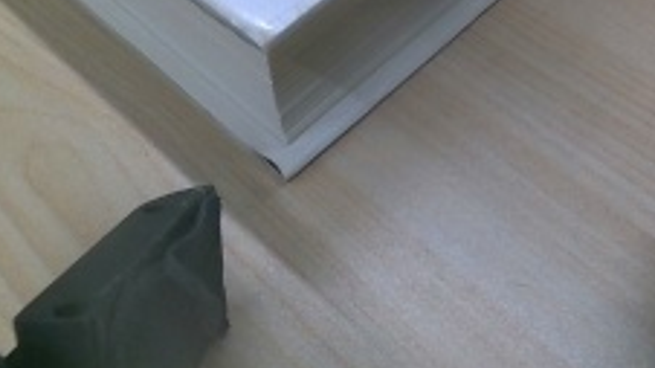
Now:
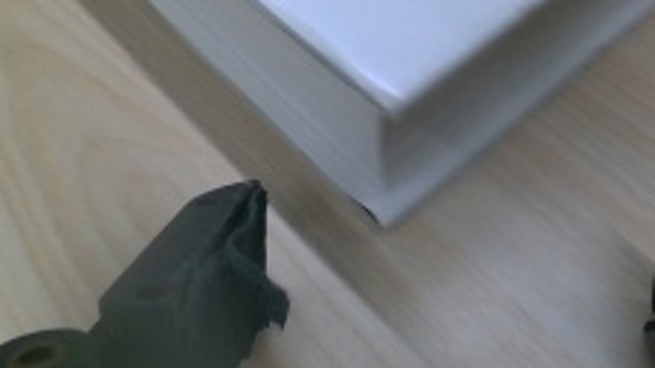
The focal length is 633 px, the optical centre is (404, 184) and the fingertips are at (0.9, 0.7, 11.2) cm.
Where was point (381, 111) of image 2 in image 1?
[260, 51]
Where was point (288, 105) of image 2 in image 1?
[185, 63]
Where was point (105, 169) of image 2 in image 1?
[2, 139]
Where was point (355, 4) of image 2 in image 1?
out of view
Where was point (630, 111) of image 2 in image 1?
[528, 52]
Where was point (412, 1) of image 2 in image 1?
out of view
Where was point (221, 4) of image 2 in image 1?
out of view
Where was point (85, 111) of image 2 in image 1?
out of view
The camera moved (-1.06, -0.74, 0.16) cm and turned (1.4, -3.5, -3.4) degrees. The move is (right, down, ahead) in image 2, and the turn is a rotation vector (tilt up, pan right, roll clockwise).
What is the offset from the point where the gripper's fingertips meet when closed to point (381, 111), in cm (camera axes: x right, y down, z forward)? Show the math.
In image 1: (260, 51)
Lens distortion: small
With the camera's turn undone = (260, 51) rotated by (-1.4, 3.5, 3.4) degrees = (308, 61)
Disparity in x = 308 - 381 = -73 px
Pixels from centre = 308 - 404 = -96 px
Depth = (focal length * move right - pixels from centre * move ahead) / disparity = (633 * (-1.06) - (-96) * 0.16) / (-73) = (-670.98 - (-15.36)) / (-73) = -655.62 / (-73) = 9.0 cm
Right of the camera = (x - centre x) * depth / focal length = (381 - 404) * 9.0 / 633 = -0.3 cm
Down from the camera = (y - centre y) * depth / focal length = (111 - 184) * 9.0 / 633 = -1.0 cm
Offset = (right, down, depth) - fingertips = (-0.3, -1.0, 9.0) - (0.9, 0.7, 11.2) = (-1.2, -1.7, -2.2) cm
Between the fingers? no
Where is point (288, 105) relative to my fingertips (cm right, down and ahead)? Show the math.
In image 1: (185, 63)
Lens distortion: small
With the camera's turn undone = (185, 63) rotated by (-1.4, 3.5, 3.4) degrees = (235, 70)
Disparity in x = 235 - 288 = -53 px
Pixels from centre = 235 - 404 = -169 px
Depth = (focal length * move right - pixels from centre * move ahead) / disparity = (633 * (-1.06) - (-169) * 0.16) / (-53) = (-670.98 - (-27.04)) / (-53) = -643.94 / (-53) = 12.1 cm
Right of the camera = (x - centre x) * depth / focal length = (288 - 404) * 12.1 / 633 = -2.2 cm
Down from the camera = (y - centre y) * depth / focal length = (105 - 184) * 12.1 / 633 = -1.5 cm
Offset = (right, down, depth) - fingertips = (-2.2, -1.5, 12.1) - (0.9, 0.7, 11.2) = (-3.1, -2.2, 0.9) cm
Between the fingers? no
